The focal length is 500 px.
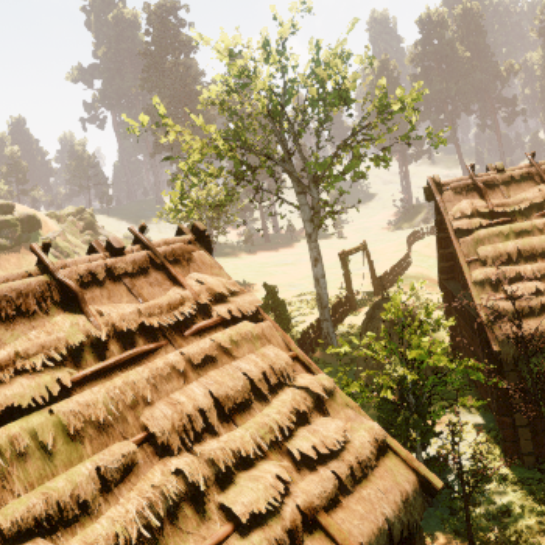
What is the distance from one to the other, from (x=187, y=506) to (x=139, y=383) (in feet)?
5.64

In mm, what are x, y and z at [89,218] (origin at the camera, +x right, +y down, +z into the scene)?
(-21471, -6491, 57594)

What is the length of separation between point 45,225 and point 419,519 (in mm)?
48387

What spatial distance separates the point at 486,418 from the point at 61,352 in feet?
47.9

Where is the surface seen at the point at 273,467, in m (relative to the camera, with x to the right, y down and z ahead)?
(0.00, 2.61, 7.34)

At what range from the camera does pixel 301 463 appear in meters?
7.77

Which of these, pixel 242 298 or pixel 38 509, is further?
pixel 242 298

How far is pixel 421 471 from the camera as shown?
27.8 ft

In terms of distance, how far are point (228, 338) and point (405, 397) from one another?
276 inches

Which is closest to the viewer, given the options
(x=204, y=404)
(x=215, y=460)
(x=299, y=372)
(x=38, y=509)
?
(x=38, y=509)

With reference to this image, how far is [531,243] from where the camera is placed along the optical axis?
15.1 meters

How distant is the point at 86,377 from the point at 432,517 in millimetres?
10122

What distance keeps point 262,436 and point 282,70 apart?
2019 cm

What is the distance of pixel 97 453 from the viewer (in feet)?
21.6

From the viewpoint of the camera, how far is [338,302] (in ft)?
97.1

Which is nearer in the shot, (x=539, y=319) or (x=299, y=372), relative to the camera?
(x=299, y=372)

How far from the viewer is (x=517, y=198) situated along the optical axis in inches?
637

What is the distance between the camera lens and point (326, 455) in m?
8.00

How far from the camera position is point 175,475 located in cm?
661

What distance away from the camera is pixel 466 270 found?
50.4 feet

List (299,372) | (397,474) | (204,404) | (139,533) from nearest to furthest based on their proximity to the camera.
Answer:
(139,533) < (204,404) < (397,474) < (299,372)

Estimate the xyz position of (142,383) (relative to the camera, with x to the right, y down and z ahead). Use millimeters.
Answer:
(-1865, 1532, 7401)
